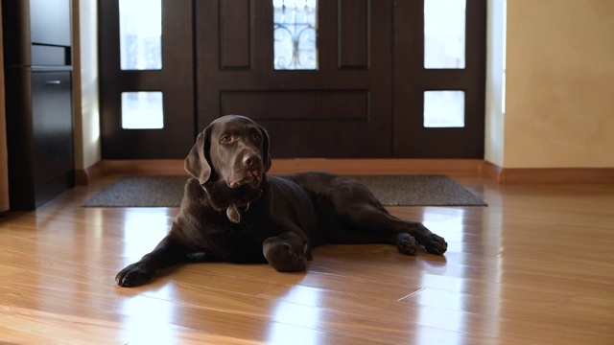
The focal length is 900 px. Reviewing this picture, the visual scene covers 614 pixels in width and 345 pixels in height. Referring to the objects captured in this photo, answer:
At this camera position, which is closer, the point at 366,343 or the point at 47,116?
the point at 366,343

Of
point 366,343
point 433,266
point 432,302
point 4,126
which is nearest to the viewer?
point 366,343

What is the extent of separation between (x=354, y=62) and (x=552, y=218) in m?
1.97

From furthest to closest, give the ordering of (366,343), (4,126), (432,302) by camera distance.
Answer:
(4,126) > (432,302) > (366,343)

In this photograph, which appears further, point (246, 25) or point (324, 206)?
point (246, 25)

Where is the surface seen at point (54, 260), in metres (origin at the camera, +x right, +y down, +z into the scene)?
(-0.89, 0.31, 3.18)

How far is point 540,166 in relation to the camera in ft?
17.2

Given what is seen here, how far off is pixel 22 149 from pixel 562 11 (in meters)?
3.05

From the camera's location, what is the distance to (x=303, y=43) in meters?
5.60

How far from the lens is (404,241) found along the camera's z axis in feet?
10.6

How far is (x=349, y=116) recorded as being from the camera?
5.64m

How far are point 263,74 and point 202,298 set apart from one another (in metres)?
3.12

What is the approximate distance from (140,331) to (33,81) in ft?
7.51

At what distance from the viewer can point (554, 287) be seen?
2.76m

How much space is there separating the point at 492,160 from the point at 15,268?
10.7ft

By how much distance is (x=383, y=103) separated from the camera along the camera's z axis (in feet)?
18.4

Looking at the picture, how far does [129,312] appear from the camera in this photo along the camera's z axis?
2453 millimetres

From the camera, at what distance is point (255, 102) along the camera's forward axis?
5.61 metres

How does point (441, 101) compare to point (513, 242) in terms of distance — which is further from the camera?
point (441, 101)

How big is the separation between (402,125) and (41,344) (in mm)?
3751

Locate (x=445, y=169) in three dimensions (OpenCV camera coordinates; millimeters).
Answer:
(872, -21, 5641)

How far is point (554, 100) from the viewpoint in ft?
17.1

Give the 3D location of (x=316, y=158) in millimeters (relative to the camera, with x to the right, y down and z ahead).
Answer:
(57, -87, 5641)
